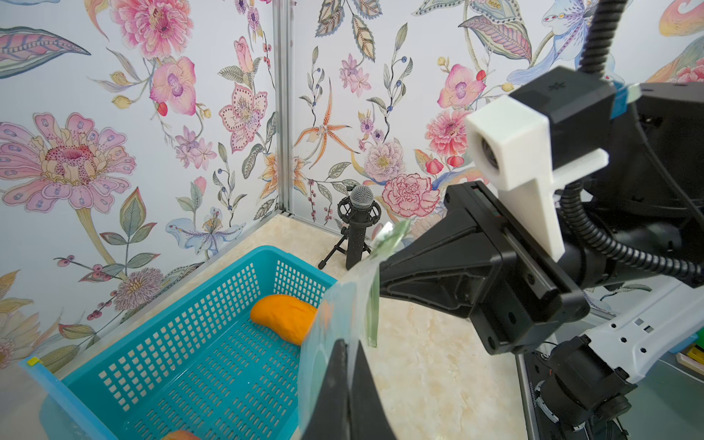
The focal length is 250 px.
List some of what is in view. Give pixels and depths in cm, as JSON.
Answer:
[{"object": "mango", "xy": [284, 316], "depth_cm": 44.9}]

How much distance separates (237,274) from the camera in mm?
479

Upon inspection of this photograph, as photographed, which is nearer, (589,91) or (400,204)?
(589,91)

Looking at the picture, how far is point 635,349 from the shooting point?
329mm

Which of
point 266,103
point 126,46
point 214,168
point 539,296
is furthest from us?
point 266,103

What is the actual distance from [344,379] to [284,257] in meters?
0.456

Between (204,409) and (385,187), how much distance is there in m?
0.597

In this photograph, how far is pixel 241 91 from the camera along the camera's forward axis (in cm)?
60.3

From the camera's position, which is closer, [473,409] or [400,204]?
[473,409]

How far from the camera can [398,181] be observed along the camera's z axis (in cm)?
70.6

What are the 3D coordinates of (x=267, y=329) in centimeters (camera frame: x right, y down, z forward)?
(-16.0, 21.1, 48.4)

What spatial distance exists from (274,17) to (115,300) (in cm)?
69.0

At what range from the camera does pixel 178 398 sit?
1.237ft

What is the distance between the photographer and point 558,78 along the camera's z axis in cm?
10.4

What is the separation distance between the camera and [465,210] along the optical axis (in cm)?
16.9

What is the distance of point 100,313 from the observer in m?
0.441

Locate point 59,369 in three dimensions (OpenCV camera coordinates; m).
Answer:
(-0.470, 0.237, 0.401)

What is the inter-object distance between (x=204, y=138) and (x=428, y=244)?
55.7cm
